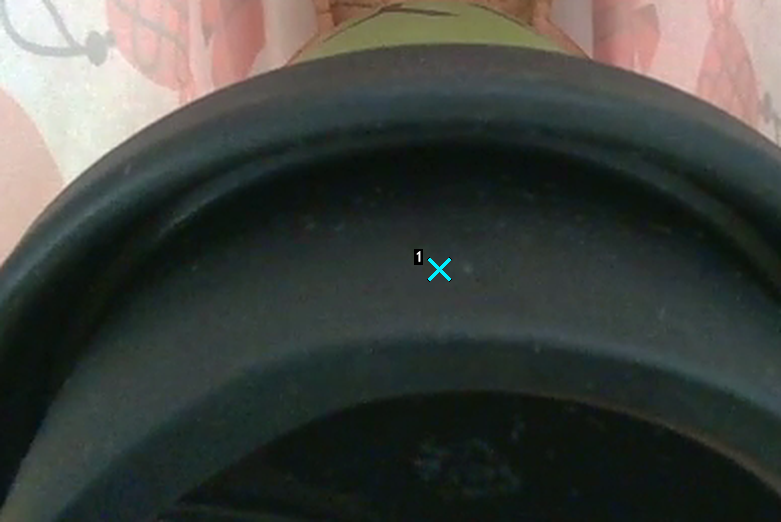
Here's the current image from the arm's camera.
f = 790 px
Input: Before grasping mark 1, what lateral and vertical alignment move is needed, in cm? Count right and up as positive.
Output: -0.1, +4.4
